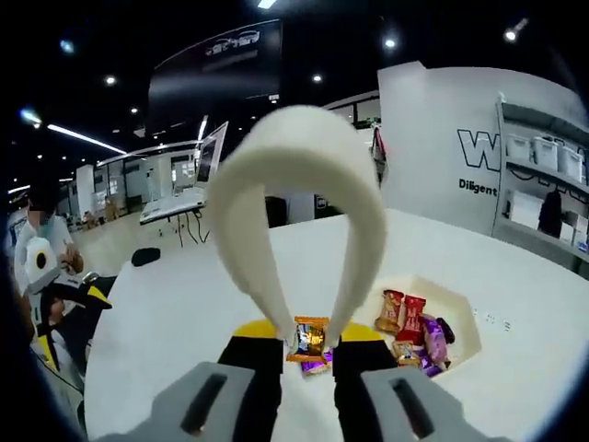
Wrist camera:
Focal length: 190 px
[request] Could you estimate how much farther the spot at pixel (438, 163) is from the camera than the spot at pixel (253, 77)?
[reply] 1.43 meters
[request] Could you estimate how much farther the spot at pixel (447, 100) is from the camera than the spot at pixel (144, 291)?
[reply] 1.19 meters
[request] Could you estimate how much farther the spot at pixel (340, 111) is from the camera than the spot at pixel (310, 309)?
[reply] 3.08 meters
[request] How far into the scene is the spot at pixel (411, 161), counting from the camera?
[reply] 2.07 meters
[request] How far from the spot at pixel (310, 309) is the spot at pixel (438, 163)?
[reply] 2.47 meters
